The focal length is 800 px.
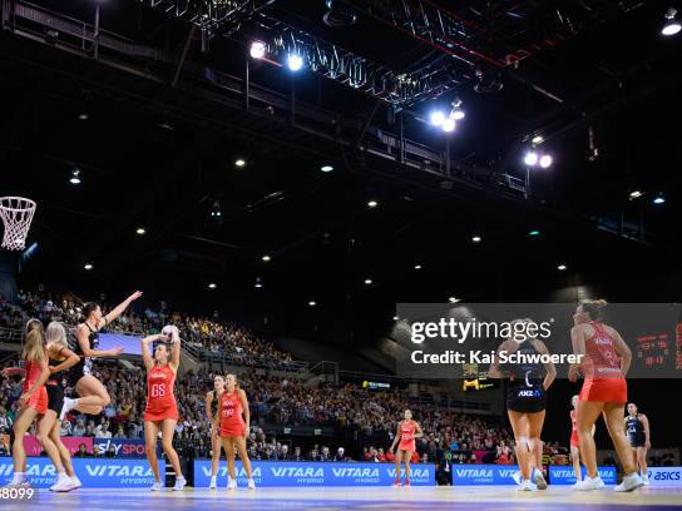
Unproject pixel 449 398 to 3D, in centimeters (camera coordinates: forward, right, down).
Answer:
(4546, 611, 809)

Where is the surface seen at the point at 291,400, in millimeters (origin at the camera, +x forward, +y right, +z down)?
(34687, -2137, 6246)

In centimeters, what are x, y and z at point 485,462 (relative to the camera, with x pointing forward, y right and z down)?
(3295, 591, 847)

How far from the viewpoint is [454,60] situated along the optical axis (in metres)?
20.8

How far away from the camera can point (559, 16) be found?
59.0 feet

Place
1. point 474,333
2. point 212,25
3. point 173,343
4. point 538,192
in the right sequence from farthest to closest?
1. point 474,333
2. point 538,192
3. point 212,25
4. point 173,343

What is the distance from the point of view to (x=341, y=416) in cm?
3507

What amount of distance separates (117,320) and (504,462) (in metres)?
17.9

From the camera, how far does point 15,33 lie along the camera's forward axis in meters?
16.4

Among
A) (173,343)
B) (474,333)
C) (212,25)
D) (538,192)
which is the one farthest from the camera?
(474,333)

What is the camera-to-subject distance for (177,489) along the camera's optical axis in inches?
498

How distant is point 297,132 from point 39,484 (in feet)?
35.7

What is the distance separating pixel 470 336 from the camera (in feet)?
153

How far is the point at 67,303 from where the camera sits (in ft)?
116

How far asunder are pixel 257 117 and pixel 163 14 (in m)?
3.39

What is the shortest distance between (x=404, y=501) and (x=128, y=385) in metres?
22.3

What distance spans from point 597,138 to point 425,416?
751 inches

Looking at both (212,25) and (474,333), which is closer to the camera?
(212,25)

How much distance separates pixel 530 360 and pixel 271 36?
10882 mm

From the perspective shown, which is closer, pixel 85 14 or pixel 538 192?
pixel 85 14

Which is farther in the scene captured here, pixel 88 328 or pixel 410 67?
pixel 410 67

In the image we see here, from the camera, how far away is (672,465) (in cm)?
3742

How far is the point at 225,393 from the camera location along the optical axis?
14.9 m
